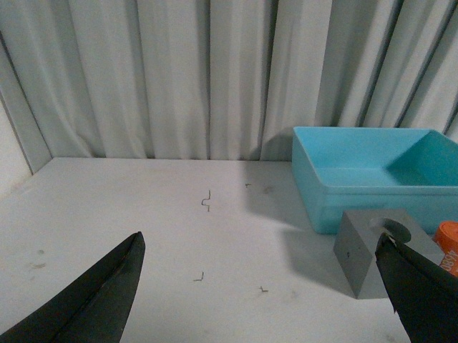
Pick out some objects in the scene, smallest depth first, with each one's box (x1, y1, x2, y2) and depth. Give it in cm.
1. orange cup: [433, 221, 458, 277]; 36.4 cm
2. gray rectangular block: [333, 209, 444, 299]; 36.5 cm
3. gray curtain: [0, 0, 458, 170]; 57.4 cm

